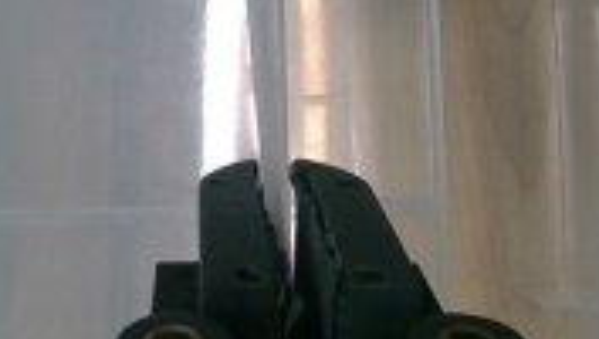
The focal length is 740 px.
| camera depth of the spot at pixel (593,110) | 10.7 in. |
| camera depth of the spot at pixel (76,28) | 8.0 in. |
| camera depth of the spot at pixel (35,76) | 8.1 in. |
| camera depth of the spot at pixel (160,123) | 7.7 in. |
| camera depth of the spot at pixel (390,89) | 11.4 in. |
